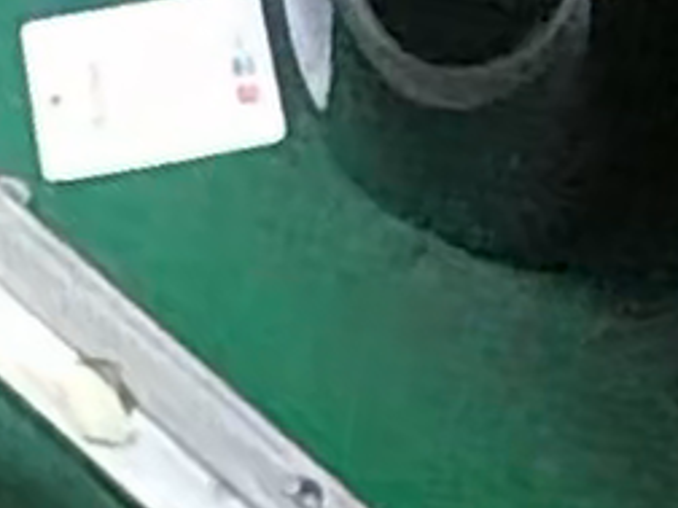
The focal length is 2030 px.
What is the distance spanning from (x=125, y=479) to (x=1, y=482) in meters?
0.03

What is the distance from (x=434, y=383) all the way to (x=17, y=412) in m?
0.12

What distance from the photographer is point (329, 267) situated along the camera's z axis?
0.59 meters

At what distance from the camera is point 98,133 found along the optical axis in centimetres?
59.1

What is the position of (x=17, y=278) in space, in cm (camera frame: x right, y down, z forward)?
(-8.9, 0.7, 58.4)

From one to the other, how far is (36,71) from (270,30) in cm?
6.8

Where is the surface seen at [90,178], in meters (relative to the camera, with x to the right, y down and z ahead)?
(-0.070, -0.021, 0.588)

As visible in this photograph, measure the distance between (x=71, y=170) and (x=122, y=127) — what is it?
19mm

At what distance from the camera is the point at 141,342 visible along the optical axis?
0.58 m

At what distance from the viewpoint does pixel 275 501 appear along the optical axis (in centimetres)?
56.6

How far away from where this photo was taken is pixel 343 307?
1.923 feet

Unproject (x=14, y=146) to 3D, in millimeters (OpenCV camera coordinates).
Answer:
(-92, -31, 591)

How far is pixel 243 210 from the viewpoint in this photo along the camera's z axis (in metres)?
0.59

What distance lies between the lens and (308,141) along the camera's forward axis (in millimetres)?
589

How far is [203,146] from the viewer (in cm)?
59.2

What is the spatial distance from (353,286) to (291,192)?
0.03 metres

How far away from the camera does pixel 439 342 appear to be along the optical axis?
0.58 metres

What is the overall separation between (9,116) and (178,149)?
0.05m
